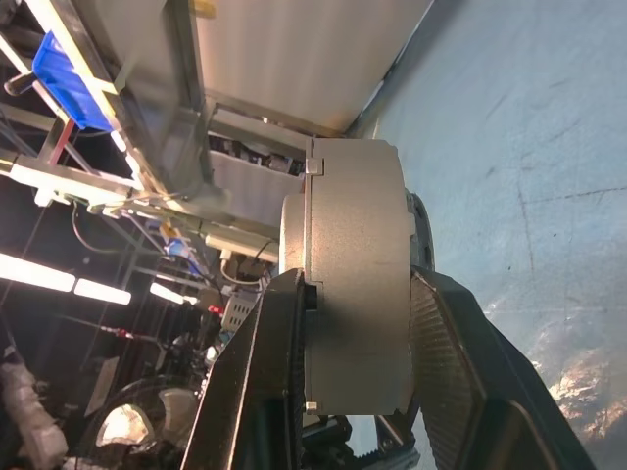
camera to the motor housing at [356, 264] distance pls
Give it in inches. It's about 3.6 in away.
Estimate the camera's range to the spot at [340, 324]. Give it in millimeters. About 92 mm from the camera.
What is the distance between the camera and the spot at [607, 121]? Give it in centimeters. 19.0 cm from the camera.
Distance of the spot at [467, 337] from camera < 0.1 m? Yes
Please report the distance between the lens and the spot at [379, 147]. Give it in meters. It's 0.109 m away.
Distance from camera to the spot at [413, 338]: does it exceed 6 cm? Yes
